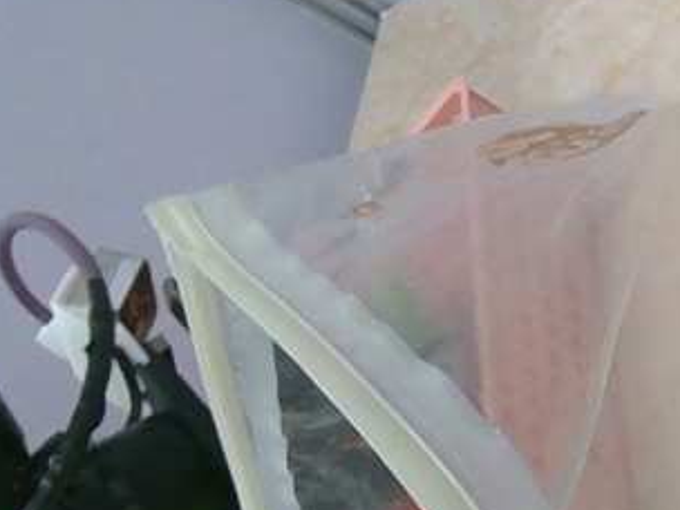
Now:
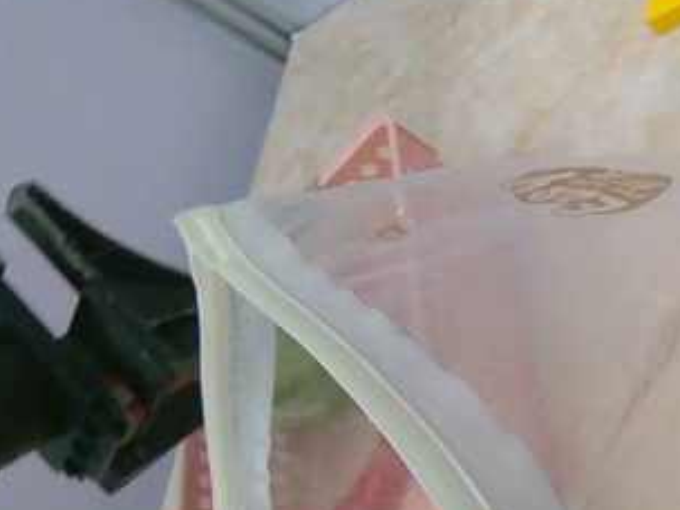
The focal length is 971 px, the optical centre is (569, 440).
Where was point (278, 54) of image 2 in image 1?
[368, 33]
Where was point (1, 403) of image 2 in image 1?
moved
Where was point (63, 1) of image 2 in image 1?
out of view
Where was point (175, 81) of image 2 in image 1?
[269, 66]
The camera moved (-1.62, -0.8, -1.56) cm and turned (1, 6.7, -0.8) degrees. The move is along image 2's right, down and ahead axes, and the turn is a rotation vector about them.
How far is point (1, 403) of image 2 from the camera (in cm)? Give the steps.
Match in image 1: it moved, so can't triangulate
Depth by eye ≈ 38.7 cm
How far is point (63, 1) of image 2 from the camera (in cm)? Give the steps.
Match in image 1: out of view, so can't triangulate
Depth by eye ≈ 77.4 cm
